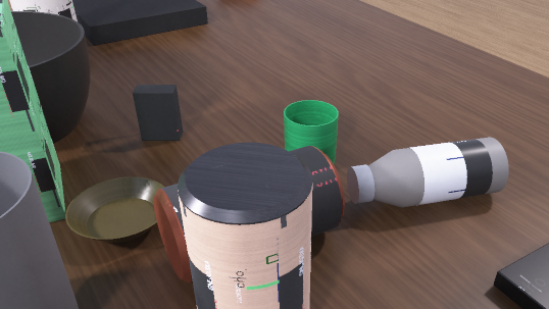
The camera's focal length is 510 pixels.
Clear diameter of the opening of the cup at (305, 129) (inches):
1.8
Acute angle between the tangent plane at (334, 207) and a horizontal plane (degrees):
80
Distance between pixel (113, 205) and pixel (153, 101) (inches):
4.5
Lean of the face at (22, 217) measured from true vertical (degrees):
0
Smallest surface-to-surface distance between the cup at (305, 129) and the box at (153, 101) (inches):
4.2
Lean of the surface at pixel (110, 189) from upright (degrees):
41
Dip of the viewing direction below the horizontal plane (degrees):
33
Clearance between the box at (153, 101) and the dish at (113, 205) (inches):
3.3
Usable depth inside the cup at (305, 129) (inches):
1.9
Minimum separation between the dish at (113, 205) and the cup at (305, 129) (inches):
4.4
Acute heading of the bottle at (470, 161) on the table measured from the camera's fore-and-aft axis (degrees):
79
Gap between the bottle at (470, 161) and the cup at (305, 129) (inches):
1.6
